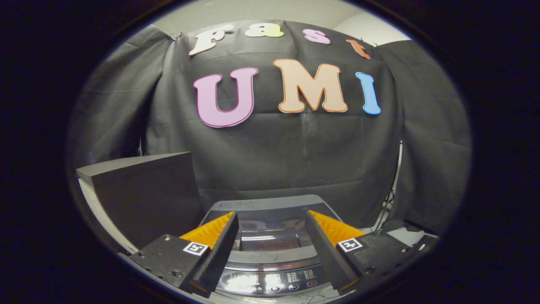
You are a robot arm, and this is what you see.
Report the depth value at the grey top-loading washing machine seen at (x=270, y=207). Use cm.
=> About 41.3 centimetres.
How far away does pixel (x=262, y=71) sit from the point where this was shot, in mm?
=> About 478 millimetres.
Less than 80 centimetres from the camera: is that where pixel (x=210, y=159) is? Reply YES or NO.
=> YES.
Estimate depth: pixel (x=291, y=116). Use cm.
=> About 54.1 centimetres.
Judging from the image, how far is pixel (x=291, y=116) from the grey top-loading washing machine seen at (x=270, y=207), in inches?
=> About 15.9 inches.
